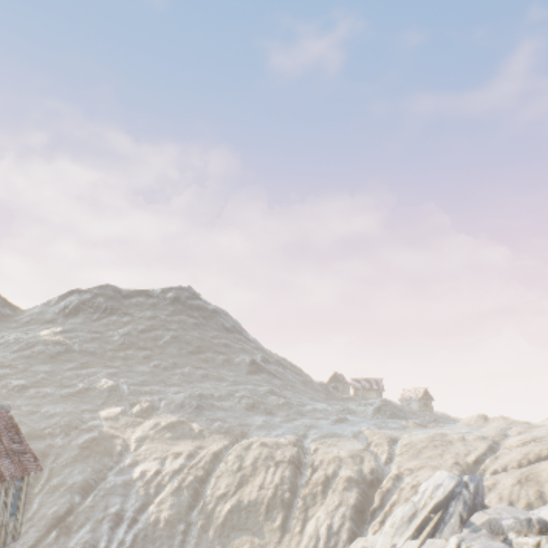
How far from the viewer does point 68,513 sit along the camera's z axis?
1741 inches

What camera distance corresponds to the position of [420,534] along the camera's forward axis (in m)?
33.7

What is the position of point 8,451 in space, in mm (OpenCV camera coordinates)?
(-12428, 8269, 21796)

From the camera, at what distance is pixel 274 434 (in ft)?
218

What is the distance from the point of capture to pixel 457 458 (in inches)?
2150

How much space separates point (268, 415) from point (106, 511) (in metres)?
36.3

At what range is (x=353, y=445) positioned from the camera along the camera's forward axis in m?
61.4

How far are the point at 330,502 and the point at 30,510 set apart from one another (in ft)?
91.1

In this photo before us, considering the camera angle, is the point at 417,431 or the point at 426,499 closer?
the point at 426,499

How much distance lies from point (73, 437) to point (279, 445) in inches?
985

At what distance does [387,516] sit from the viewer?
43830mm

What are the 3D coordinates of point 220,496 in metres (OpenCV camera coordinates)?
(-5.66, 21.80, 48.82)

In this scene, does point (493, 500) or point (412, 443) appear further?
point (412, 443)

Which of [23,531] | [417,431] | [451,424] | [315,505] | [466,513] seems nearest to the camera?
[466,513]

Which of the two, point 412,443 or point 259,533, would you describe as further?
point 412,443

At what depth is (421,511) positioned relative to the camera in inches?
1394

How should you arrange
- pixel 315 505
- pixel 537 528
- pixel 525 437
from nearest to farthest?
pixel 537 528 → pixel 315 505 → pixel 525 437

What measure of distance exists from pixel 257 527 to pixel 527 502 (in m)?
21.6

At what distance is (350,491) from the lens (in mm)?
48437

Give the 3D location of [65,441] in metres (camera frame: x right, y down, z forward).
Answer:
(-25.29, 20.23, 57.14)

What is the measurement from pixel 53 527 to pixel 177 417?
93.0 ft

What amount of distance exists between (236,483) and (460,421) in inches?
1589

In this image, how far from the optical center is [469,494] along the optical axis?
33.4 m
